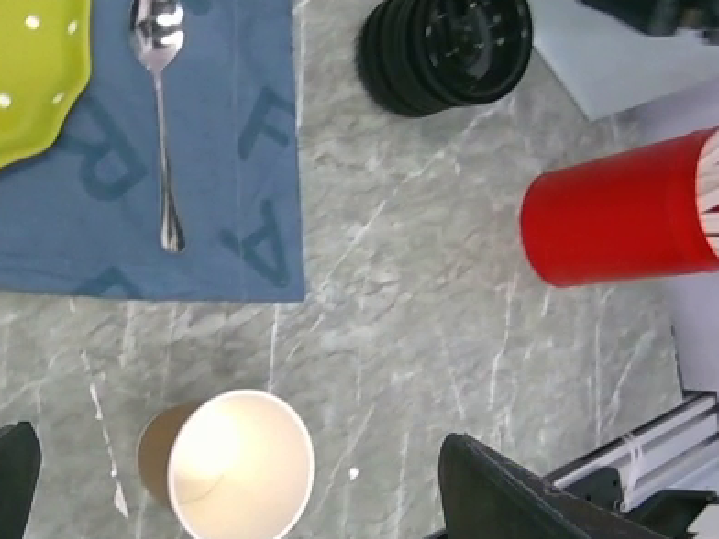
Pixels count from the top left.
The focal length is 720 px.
[INFO] side shift to align with the cup near (226, 459): 2 centimeters to the left
[INFO] gripper advance to level with the cup near (226, 459): 17 centimeters
